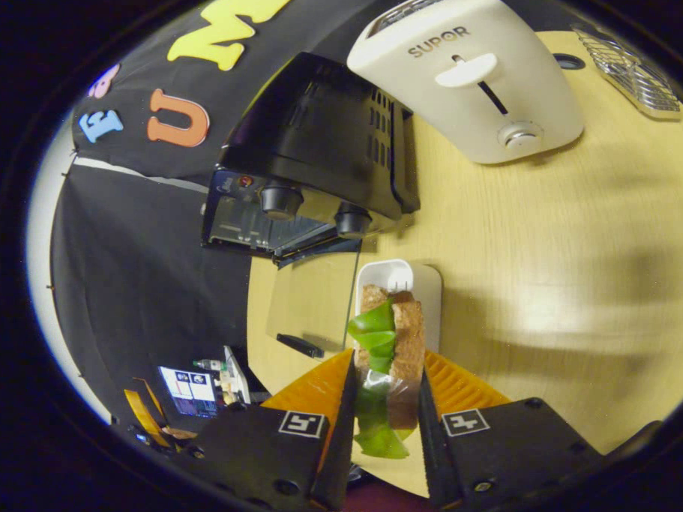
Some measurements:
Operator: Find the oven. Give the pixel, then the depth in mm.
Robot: <314, 154>, 170 mm
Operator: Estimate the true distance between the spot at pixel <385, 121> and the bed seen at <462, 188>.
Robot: I don't see the bed anywhere in the frame.
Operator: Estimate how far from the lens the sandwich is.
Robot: Maybe 106 mm.
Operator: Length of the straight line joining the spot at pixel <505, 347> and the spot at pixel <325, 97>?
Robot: That's roughly 294 mm.
